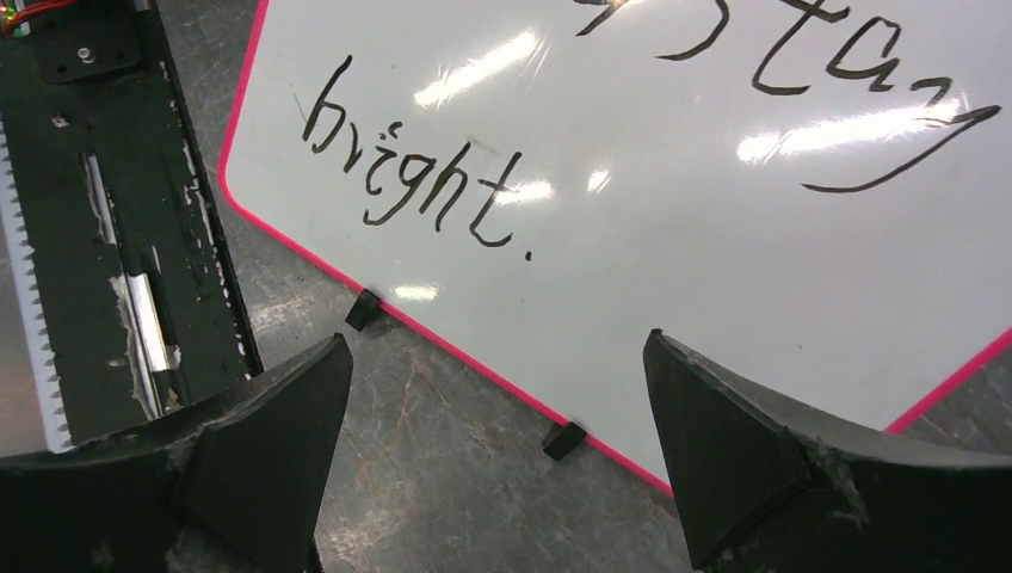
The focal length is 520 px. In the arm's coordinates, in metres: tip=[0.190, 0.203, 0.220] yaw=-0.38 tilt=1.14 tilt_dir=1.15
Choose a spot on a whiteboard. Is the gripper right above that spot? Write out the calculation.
Whiteboard: at (585, 173)
Where the gripper would land: (472, 390)
Gap right in the image ≈ 0.052 m
Gap up in the image ≈ 0.105 m
Image right, in the arm's axes = (cos(yaw), sin(yaw)) = (cos(-0.38), sin(-0.38)) = (0.929, -0.371)
Image up, in the arm's axes = (-sin(yaw), cos(yaw)) = (0.371, 0.929)
Move = gap right · image right + gap up · image up = 0.052 · (0.929, -0.371) + 0.105 · (0.371, 0.929) = (0.087, 0.078) m
Goal = tip + move = (0.190, 0.203) + (0.087, 0.078) = (0.277, 0.281) m
Length of the move = √(0.087² + 0.078²) = 0.117 m
Lined up (within 0.02 m)? 0.117 ≥ 0.02, so no
